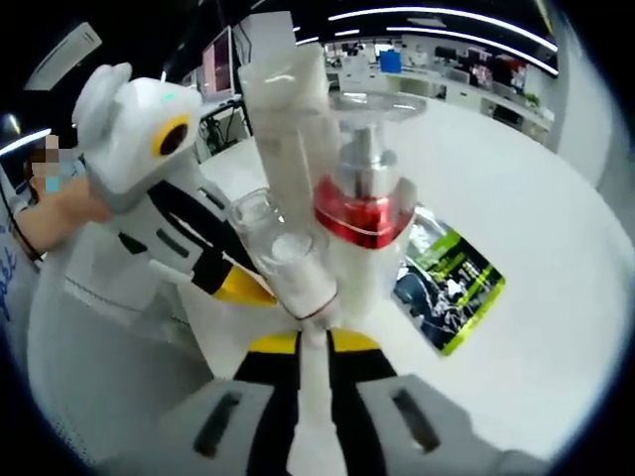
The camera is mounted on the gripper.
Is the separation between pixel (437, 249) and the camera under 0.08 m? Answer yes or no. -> No
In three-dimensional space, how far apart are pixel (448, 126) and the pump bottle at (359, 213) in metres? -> Roughly 0.620 m
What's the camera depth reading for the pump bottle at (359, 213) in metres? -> Roughly 0.071 m
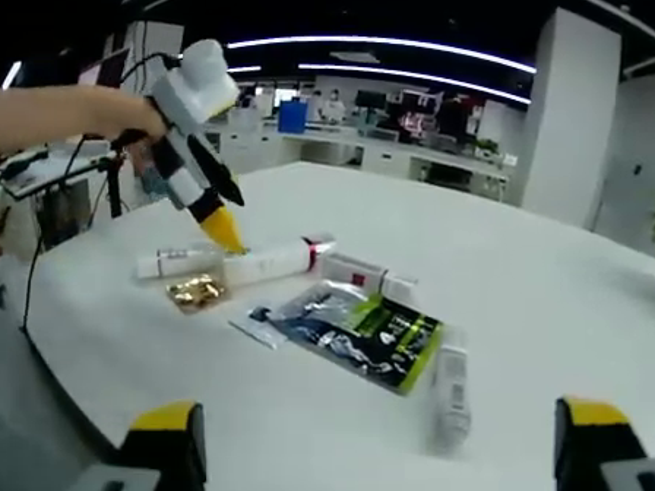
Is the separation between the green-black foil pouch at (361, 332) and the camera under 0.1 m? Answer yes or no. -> No
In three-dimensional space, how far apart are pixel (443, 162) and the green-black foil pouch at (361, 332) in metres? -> Roughly 2.273 m
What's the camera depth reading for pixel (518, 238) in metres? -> Roughly 0.636 m
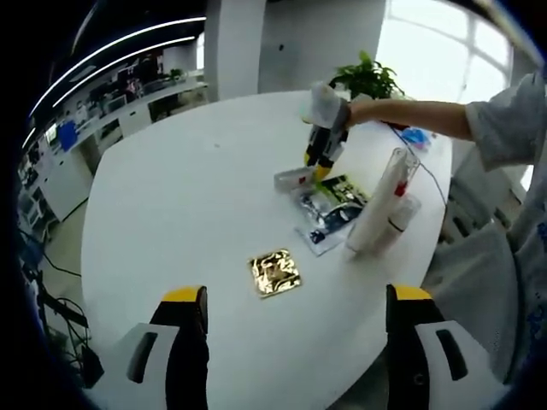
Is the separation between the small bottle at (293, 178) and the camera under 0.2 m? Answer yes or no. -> No
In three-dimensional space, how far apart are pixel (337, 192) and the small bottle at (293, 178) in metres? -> Roughly 0.095 m
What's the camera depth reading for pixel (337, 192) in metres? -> Roughly 0.367 m
